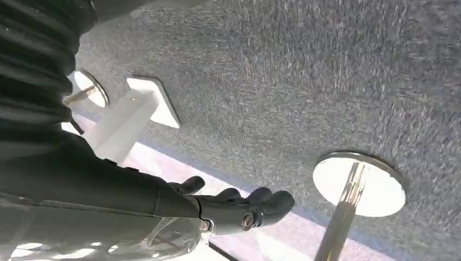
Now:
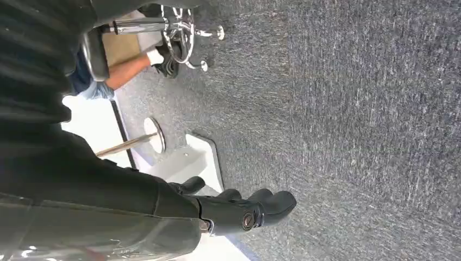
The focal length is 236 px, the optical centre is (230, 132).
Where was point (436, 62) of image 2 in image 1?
out of view
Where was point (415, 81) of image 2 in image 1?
out of view
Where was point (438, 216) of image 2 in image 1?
[356, 94]
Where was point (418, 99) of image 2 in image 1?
out of view
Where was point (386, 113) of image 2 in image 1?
[311, 11]
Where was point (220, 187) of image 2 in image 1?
[176, 122]
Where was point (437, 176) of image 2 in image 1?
[354, 61]
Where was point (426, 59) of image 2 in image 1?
out of view
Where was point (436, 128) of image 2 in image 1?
[350, 17]
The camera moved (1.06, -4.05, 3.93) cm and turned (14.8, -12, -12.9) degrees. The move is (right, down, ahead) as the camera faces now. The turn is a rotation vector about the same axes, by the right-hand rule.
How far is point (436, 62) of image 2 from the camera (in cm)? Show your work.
Same point in image 1: out of view, so can't triangulate
Estimated depth ≈ 41.7 cm
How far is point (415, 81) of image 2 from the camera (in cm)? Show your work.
Same point in image 1: out of view, so can't triangulate
Estimated depth ≈ 45.0 cm
